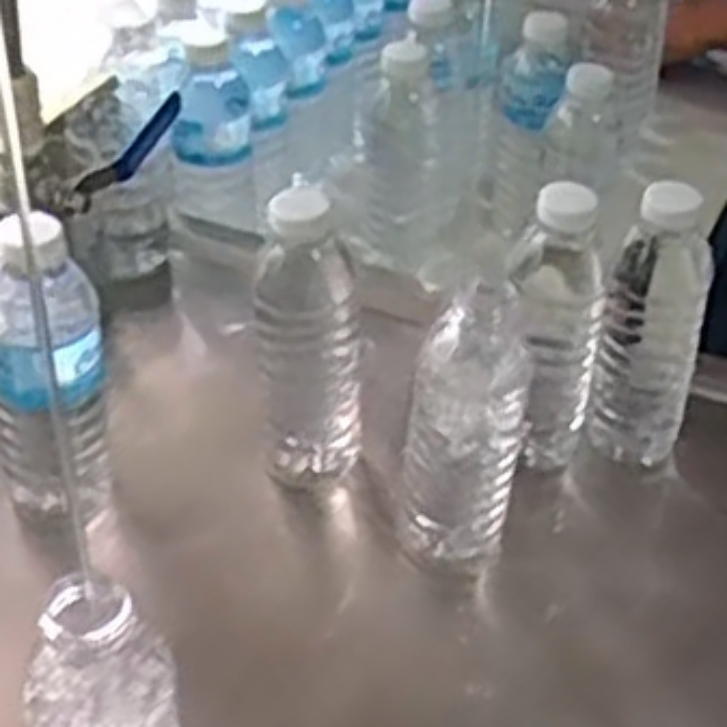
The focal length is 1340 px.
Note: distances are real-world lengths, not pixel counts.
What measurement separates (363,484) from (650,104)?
0.57m

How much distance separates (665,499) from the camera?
76.9 centimetres

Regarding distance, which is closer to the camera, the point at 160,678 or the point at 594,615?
the point at 160,678

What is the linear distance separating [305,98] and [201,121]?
0.406 ft

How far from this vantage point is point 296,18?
1.02 metres

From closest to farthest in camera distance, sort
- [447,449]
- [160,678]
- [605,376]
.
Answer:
[160,678] < [447,449] < [605,376]

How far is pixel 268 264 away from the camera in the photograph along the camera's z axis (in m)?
0.72

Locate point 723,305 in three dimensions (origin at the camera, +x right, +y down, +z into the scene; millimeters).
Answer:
(353, -57, 1299)

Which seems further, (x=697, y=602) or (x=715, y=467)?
(x=715, y=467)

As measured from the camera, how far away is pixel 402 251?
1006mm

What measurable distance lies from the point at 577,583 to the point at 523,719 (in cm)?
8.4

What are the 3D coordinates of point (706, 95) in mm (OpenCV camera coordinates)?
(319, -249, 1244)

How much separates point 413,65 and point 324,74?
6.23 inches

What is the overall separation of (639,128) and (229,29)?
0.41m

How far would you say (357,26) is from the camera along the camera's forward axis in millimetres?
1095

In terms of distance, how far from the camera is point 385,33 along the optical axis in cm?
112.5

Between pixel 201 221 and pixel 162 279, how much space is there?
0.173ft

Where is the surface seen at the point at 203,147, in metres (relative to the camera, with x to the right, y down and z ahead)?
(-0.110, -0.150, 0.958)

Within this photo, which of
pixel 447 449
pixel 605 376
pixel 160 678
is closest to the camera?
pixel 160 678

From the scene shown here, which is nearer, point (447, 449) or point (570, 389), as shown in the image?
point (447, 449)

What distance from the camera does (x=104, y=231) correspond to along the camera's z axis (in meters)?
0.90

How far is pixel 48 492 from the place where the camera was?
73.6cm

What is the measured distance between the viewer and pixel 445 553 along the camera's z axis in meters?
0.72
